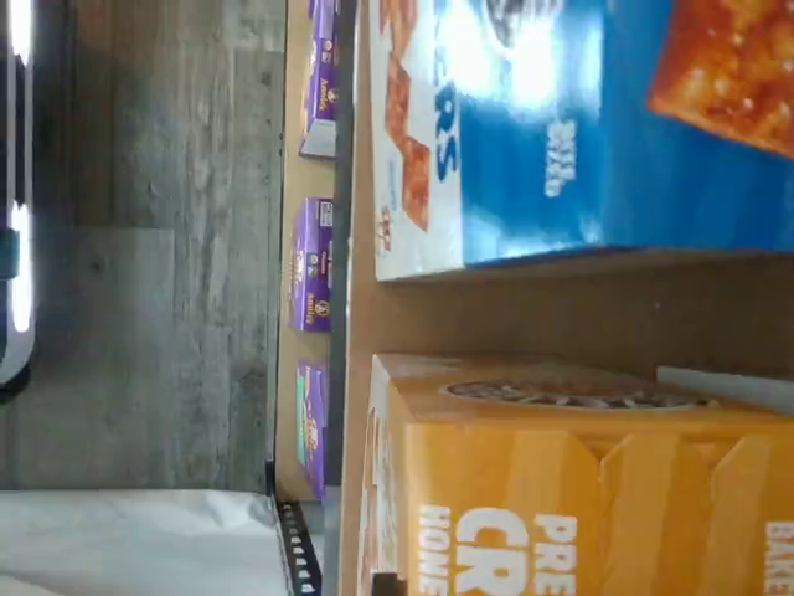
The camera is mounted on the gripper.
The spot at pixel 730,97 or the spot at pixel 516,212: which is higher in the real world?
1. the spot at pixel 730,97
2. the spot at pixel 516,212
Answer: 1. the spot at pixel 730,97
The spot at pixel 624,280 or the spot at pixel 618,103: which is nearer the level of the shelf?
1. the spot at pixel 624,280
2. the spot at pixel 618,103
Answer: 1. the spot at pixel 624,280
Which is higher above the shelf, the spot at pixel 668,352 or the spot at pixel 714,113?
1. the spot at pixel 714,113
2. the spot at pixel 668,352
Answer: 1. the spot at pixel 714,113
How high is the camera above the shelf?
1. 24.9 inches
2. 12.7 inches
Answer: 2. 12.7 inches
